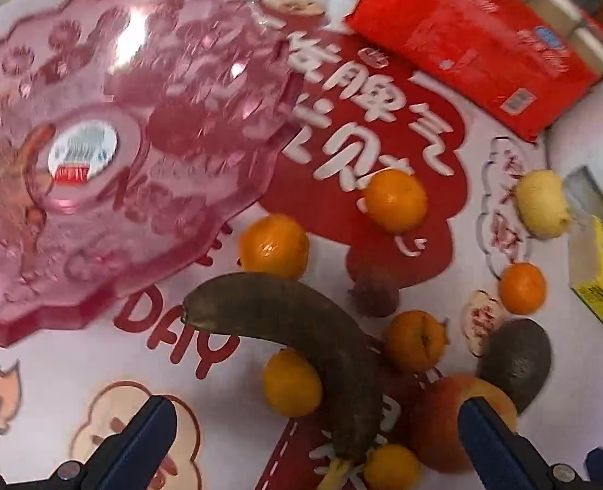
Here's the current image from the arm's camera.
The camera's distance to pixel column 345, row 153 comes out to 0.258 m.
The front-to-back separation from pixel column 217, row 347 back to pixel column 420, row 34 is 0.123 m.
For pixel column 469, row 437 versus pixel column 503, row 176, closer to the camera is pixel column 469, row 437.
